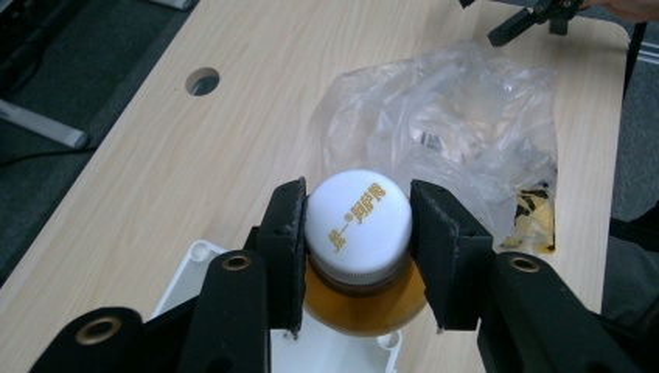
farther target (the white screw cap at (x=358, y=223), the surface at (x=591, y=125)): The surface at (x=591, y=125)
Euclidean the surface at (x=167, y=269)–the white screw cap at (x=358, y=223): 35 centimetres
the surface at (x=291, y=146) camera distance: 42 centimetres
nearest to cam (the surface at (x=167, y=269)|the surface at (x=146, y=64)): The surface at (x=167, y=269)
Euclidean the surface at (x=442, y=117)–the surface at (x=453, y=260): 33 centimetres
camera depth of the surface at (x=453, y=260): 7 centimetres
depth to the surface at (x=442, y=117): 38 centimetres
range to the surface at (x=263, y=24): 50 centimetres
